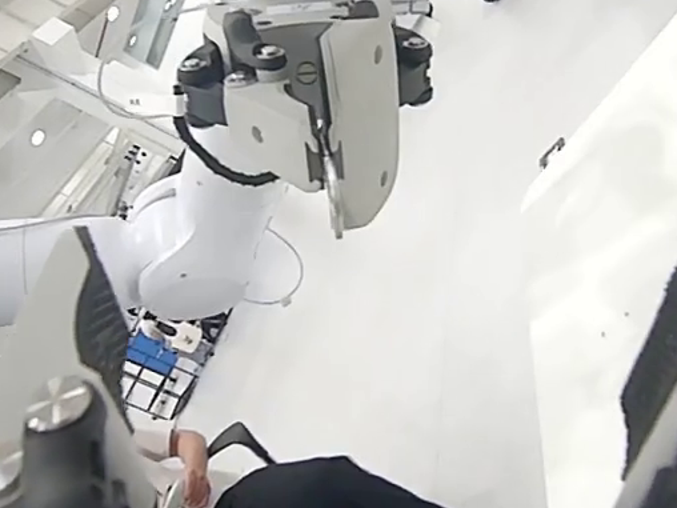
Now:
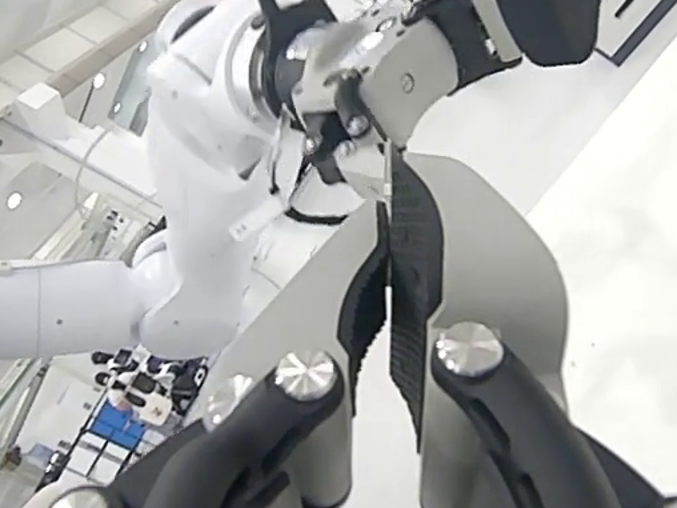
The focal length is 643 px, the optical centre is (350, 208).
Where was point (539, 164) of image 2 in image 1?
[565, 99]
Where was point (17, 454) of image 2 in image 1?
hidden
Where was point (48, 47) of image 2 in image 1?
out of view
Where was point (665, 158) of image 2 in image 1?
out of view
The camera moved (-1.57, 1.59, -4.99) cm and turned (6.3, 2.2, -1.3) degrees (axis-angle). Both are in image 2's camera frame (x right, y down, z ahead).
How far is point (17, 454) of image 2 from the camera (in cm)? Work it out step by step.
Match in image 1: hidden, so can't triangulate
Depth by eye ~ 422.9 cm
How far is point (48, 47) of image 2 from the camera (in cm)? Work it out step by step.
Match in image 1: out of view, so can't triangulate
Depth by eye ~ 500.6 cm
